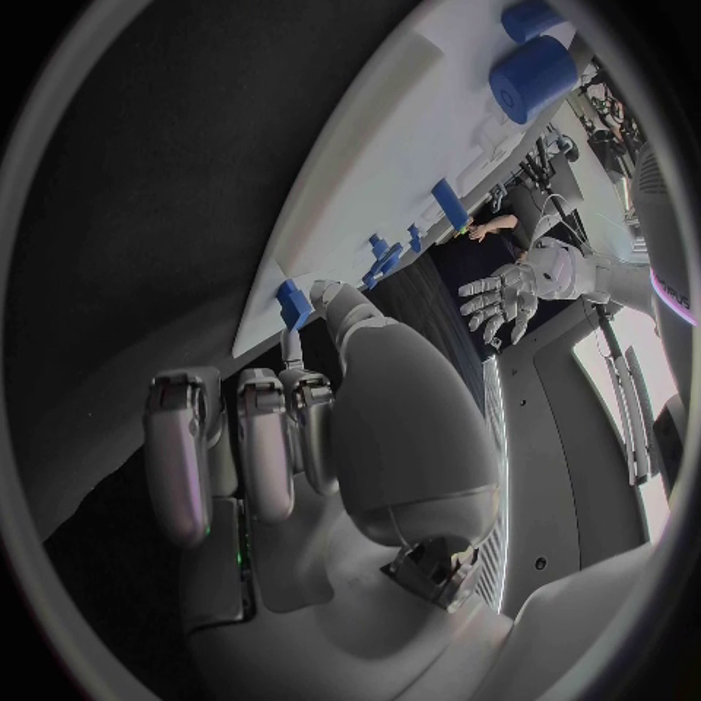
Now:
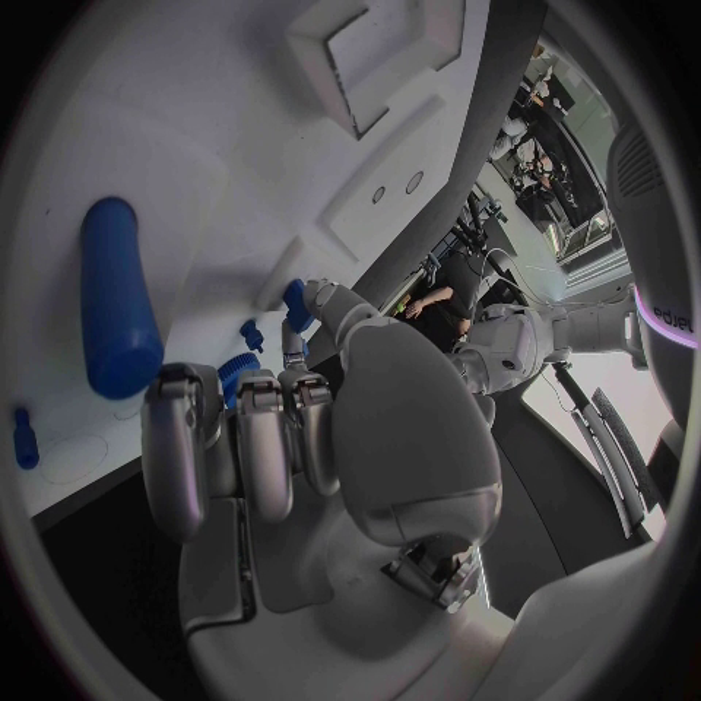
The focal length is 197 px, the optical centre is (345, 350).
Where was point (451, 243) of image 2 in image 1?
[518, 172]
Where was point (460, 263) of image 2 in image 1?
[525, 195]
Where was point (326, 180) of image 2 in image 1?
[467, 162]
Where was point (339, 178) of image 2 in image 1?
[471, 161]
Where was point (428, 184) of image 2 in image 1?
[506, 151]
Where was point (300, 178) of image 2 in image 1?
[461, 163]
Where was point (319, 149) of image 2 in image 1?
[470, 154]
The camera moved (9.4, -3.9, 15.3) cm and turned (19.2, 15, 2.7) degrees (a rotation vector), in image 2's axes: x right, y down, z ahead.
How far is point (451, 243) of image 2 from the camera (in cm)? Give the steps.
In image 1: (518, 172)
Lens distortion: too large to triangulate
Depth by eye ≈ 127.4 cm
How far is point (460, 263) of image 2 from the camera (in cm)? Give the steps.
In image 1: (525, 195)
Lens distortion: too large to triangulate
Depth by eye ≈ 133.0 cm
